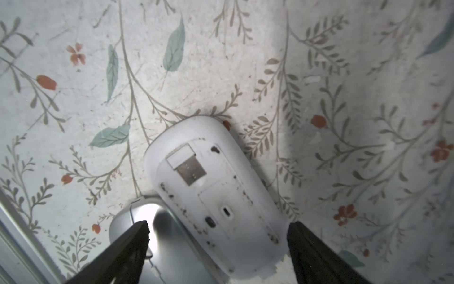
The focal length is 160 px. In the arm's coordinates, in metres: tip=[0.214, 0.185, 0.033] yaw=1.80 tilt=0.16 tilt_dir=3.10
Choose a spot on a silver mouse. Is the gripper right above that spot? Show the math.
Silver mouse: pixel (169, 246)
Where the gripper would land: (220, 226)
Offset right in the picture: about -0.035 m
Offset up in the picture: about -0.023 m
Picture right, in the arm's axes = (cos(yaw), sin(yaw)) = (cos(1.80), sin(1.80)) = (-0.227, 0.974)
Picture up, in the arm's axes = (-sin(yaw), cos(yaw)) = (-0.974, -0.227)
Move = offset right * picture right + offset up * picture up = -0.035 * (-0.227, 0.974) + (-0.023) * (-0.974, -0.227) = (0.030, -0.029) m
Goal = tip + move = (0.214, 0.185) + (0.030, -0.029) = (0.244, 0.156) m
Length of the move = sqrt(0.030^2 + (-0.029)^2) = 0.042 m
Lined up (within 0.02 m)? 0.042 >= 0.02, so no
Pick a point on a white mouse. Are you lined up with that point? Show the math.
White mouse: pixel (211, 197)
Where the gripper would land: (220, 226)
Offset right in the picture: about -0.007 m
Offset up in the picture: about 0.019 m
Picture right, in the arm's axes = (cos(yaw), sin(yaw)) = (cos(1.80), sin(1.80)) = (-0.227, 0.974)
Picture up, in the arm's axes = (-sin(yaw), cos(yaw)) = (-0.974, -0.227)
Move = offset right * picture right + offset up * picture up = -0.007 * (-0.227, 0.974) + 0.019 * (-0.974, -0.227) = (-0.017, -0.011) m
Goal = tip + move = (0.214, 0.185) + (-0.017, -0.011) = (0.197, 0.174) m
Length of the move = sqrt((-0.017)^2 + (-0.011)^2) = 0.02025 m
Lined up (within 0.02 m)? 0.02025 >= 0.02, so no
